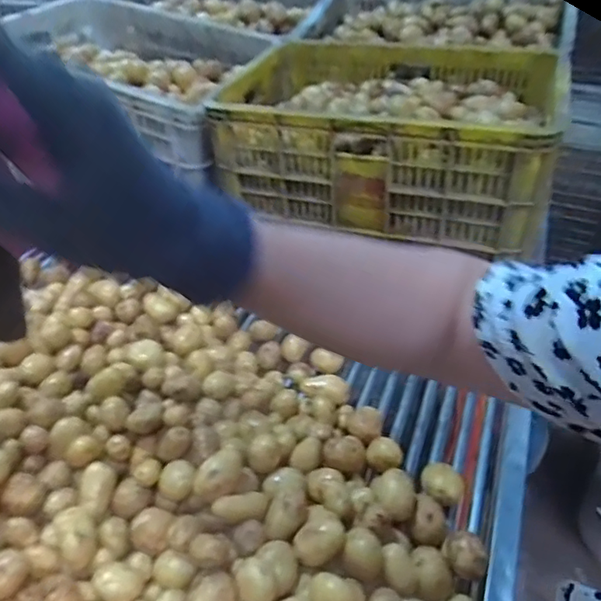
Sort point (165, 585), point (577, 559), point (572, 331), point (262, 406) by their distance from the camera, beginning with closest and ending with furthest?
point (572, 331) < point (165, 585) < point (262, 406) < point (577, 559)

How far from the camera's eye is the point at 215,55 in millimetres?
1176

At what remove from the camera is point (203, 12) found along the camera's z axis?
1.19 metres

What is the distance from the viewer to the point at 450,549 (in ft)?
1.80

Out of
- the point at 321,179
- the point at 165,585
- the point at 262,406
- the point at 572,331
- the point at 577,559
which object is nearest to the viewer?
the point at 572,331

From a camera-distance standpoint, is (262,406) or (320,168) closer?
(262,406)

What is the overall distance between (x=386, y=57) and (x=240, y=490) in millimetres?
864

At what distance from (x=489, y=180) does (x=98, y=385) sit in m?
0.59

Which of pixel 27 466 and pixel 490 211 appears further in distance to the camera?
pixel 490 211

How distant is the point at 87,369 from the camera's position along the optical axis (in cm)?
72.6

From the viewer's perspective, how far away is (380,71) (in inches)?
41.31

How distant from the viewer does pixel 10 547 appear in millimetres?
517

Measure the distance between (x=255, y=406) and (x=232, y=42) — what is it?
837 mm

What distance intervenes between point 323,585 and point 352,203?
55.6 centimetres

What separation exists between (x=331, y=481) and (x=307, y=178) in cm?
46.8

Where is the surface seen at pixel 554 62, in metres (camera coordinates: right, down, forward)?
(0.476, -0.447, 0.997)

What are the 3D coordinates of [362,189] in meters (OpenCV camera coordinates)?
(0.096, -0.172, 0.826)

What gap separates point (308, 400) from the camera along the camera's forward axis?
0.73 m

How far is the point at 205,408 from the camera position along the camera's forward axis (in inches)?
27.14

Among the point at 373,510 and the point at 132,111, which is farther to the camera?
the point at 132,111

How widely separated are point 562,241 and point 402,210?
4.586ft

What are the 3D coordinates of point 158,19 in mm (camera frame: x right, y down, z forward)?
(-308, -611, 1156)

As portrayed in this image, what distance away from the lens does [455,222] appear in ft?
2.65
